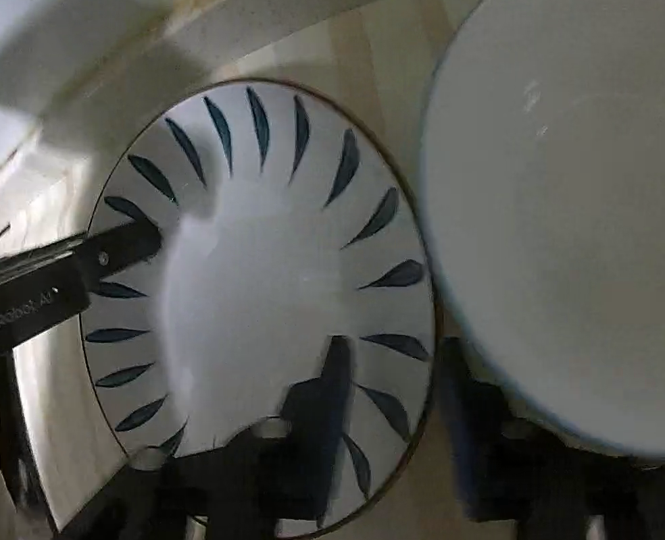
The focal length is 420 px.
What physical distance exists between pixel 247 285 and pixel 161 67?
0.11 meters

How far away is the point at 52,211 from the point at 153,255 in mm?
153

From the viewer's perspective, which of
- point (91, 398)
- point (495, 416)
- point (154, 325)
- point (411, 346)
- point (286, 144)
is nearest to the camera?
point (495, 416)

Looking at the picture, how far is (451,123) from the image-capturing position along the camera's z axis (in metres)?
0.08

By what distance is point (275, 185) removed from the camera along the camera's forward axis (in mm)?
149

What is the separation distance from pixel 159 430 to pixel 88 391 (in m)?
0.10

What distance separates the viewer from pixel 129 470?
6.6 cm

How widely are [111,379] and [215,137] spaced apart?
0.12 m

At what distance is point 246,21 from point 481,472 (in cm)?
17.7

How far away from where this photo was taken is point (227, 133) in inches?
5.89

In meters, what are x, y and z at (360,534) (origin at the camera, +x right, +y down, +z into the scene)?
(0.007, 0.109, 0.146)

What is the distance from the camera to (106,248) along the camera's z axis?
0.15 m

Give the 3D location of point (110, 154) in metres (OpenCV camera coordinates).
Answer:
(-0.137, -0.066, 0.221)

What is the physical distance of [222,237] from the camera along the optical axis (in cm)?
16.6

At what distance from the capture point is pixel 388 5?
14.5 cm

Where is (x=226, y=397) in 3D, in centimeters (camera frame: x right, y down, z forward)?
(-4.5, 5.3, 16.6)

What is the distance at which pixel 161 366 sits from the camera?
175 mm

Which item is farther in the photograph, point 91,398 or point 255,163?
point 91,398

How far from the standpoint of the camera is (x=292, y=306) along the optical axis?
0.15 meters

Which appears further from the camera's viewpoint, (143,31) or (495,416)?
(143,31)

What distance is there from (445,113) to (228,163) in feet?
0.33

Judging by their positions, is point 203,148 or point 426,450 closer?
point 426,450

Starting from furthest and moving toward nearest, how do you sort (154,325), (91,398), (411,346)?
(91,398), (154,325), (411,346)
